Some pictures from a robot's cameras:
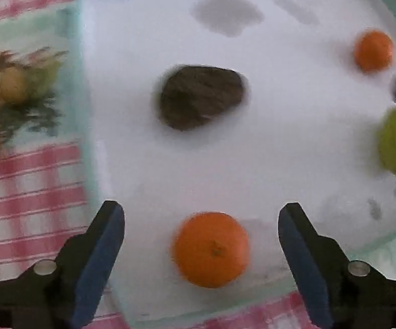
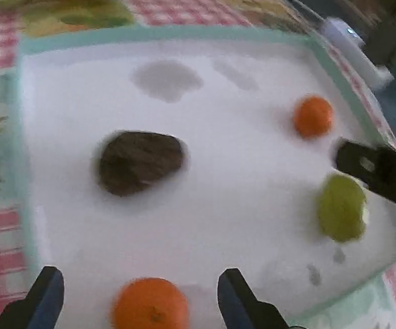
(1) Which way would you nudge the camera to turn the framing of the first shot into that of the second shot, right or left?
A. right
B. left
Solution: A
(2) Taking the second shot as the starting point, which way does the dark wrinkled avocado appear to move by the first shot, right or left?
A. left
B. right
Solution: B
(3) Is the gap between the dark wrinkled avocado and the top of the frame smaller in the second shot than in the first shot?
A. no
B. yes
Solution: A
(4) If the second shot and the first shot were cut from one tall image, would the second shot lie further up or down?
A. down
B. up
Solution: B
